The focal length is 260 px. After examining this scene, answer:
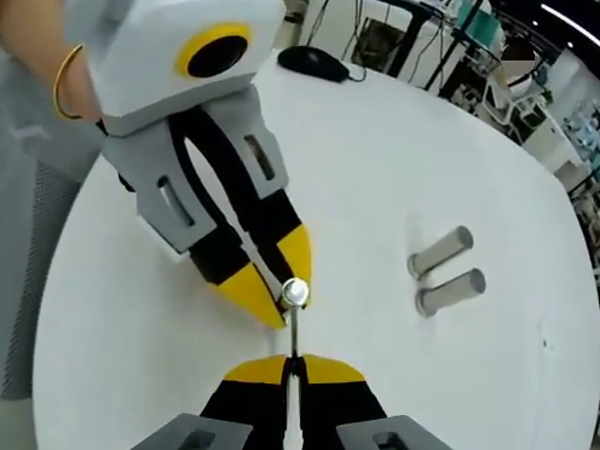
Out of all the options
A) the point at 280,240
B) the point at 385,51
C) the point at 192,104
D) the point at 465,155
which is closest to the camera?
the point at 192,104

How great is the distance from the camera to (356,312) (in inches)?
7.15

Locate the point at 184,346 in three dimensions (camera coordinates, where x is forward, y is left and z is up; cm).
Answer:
(14.3, 7.6, -8.0)

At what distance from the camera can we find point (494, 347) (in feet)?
0.624

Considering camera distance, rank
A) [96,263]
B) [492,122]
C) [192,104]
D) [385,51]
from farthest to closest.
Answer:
[492,122]
[385,51]
[96,263]
[192,104]

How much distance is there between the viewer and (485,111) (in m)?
1.576

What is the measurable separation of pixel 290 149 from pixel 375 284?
0.150 m

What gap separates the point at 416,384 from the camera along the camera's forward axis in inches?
6.34

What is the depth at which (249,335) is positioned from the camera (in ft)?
0.516

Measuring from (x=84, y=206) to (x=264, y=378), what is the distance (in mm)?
216

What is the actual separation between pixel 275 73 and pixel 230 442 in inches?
15.41

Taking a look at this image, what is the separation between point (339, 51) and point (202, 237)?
2.022 m

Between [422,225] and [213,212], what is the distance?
0.679 feet

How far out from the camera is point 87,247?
15.6cm

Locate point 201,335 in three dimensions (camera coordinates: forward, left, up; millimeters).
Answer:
(150, 65, -73)

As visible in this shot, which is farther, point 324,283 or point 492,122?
point 492,122

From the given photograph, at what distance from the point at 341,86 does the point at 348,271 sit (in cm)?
28.4

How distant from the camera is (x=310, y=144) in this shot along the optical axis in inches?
10.14

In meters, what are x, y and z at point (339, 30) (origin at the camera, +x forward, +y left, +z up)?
(1.453, -0.301, 1.413)

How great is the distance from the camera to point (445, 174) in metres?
0.295

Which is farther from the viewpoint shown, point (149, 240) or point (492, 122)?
point (492, 122)

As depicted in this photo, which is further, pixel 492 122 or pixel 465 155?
pixel 492 122

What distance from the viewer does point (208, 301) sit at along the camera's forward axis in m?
0.162
